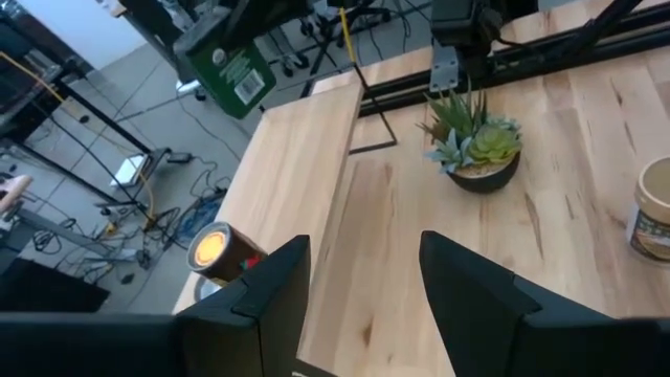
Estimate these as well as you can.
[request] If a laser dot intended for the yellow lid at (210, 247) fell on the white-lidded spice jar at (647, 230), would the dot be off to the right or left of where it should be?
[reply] right
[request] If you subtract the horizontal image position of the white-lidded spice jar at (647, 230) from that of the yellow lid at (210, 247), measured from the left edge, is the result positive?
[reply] no
